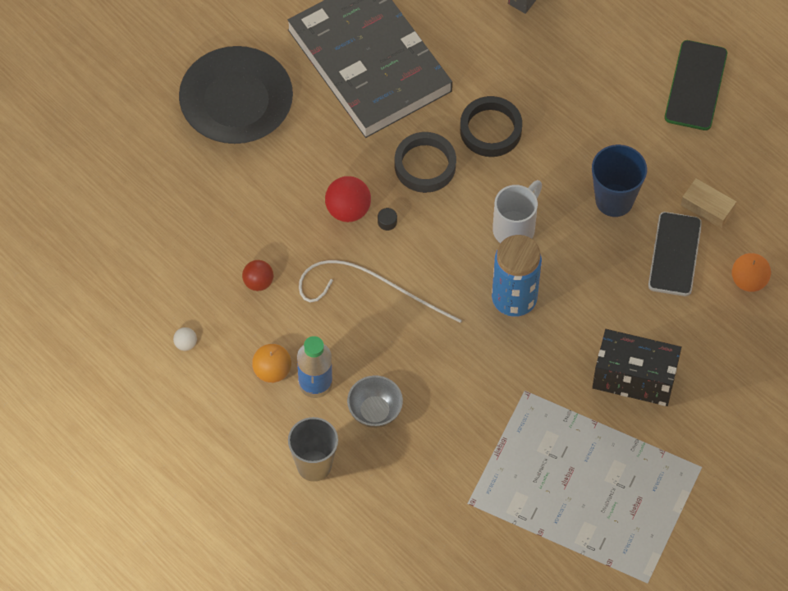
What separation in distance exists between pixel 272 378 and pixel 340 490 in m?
0.203

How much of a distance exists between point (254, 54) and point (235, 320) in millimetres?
478

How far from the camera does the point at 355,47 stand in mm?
4610

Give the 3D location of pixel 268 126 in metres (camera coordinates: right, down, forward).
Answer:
(-0.203, -0.272, 4.560)

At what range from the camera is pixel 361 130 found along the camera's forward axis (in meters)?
4.574

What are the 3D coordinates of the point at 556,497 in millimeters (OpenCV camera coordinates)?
(247, 307, 4283)

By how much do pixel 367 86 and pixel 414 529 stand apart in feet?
2.503

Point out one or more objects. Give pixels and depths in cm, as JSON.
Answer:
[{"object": "bottle", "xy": [314, 368], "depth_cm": 427.0}, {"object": "block", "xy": [708, 203], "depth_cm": 448.6}]

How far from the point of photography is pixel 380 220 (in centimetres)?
447.6

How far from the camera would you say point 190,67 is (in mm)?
4604

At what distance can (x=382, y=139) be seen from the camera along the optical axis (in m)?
4.567

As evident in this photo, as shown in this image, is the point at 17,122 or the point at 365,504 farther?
the point at 17,122

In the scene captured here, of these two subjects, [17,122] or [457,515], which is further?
[17,122]

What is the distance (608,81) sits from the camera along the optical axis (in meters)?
4.620

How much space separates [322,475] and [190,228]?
486 millimetres

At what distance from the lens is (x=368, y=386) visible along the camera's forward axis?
14.262ft

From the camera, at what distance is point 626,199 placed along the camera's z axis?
174.71 inches
